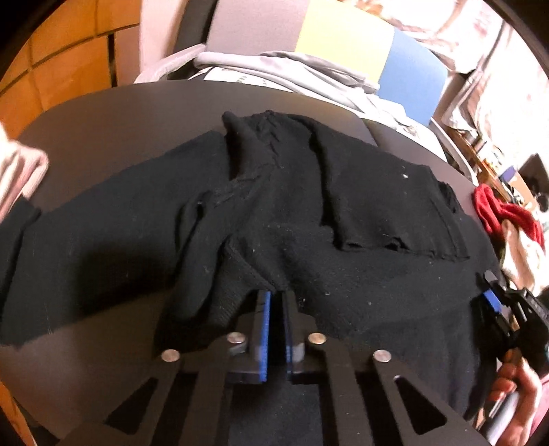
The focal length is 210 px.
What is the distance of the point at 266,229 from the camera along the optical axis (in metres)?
0.151

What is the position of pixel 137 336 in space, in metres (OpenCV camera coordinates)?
(-0.088, 0.062, 0.105)

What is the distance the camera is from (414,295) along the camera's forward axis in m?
0.157

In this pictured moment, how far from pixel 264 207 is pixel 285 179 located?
1.61 inches

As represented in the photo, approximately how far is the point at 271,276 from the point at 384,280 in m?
0.097

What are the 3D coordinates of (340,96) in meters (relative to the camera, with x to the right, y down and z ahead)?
(0.216, -0.467, 0.547)

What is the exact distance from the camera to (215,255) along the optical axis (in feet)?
0.445

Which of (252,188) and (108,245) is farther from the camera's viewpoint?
(252,188)

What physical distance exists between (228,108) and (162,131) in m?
0.105

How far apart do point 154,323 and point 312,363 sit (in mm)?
100

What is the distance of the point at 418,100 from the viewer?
2.113ft

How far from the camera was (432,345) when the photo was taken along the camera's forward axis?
0.442 ft

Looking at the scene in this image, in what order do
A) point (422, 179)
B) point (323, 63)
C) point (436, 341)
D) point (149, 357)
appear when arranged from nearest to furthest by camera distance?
point (149, 357), point (436, 341), point (422, 179), point (323, 63)

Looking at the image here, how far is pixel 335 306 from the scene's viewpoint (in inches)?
5.29

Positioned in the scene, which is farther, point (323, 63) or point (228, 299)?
point (323, 63)

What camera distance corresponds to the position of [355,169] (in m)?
0.209

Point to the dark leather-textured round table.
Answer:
(103, 113)

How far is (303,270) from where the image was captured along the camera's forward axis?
14.3 cm
